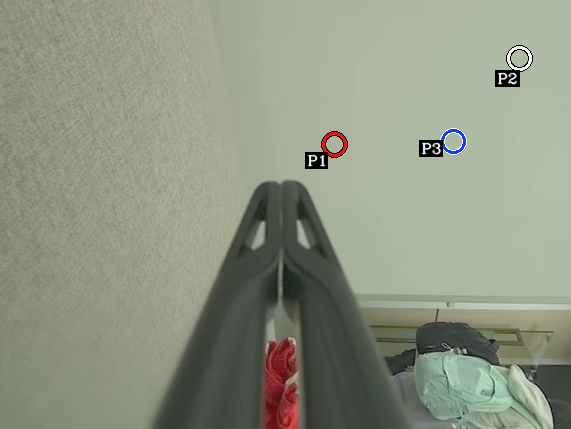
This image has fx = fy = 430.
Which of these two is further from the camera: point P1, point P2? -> point P1
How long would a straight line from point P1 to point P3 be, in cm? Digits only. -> 19.7
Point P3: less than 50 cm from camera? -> nope
